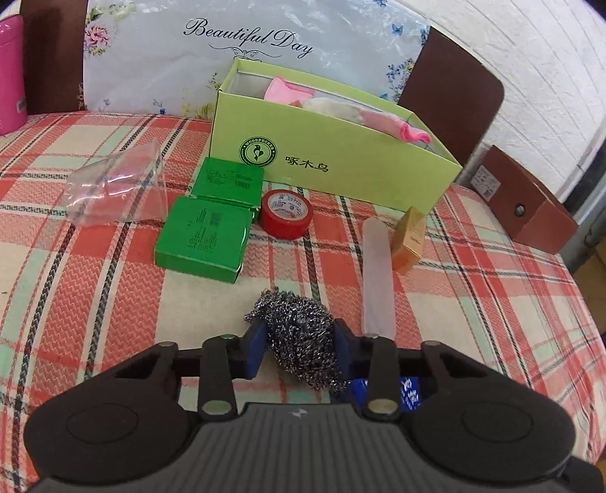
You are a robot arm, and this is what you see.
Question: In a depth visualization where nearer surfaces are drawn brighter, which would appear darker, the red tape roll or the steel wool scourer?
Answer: the red tape roll

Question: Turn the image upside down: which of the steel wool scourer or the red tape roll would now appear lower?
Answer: the red tape roll

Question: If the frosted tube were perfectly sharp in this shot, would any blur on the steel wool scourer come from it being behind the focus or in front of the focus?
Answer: in front of the focus

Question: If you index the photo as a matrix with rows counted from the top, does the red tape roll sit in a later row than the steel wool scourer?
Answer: no

